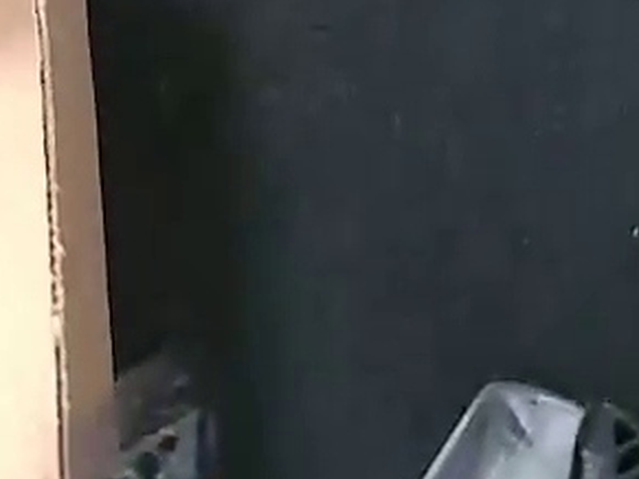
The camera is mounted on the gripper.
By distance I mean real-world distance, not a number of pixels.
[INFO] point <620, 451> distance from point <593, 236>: 9 cm
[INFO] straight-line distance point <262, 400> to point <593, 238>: 8 cm
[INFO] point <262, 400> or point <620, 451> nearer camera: Point <620, 451>
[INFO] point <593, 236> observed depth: 20 cm
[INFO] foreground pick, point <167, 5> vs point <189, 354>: Point <189, 354>
